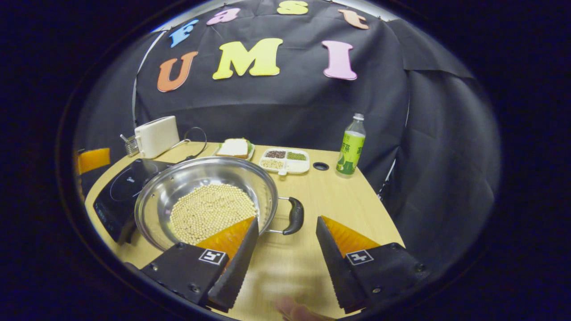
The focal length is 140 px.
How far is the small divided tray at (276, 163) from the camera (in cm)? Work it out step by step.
Real size ≈ 17.2 cm
Opposite edges: (259, 161), (309, 161)
Apparent size = 309 - 259 = 50 px
Distance from the camera = focal length · real size / apparent size = 140 · 17.2 / 50 = 48.2 cm
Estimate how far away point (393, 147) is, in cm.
69.9
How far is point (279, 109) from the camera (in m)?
0.668
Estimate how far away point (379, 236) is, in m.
0.219
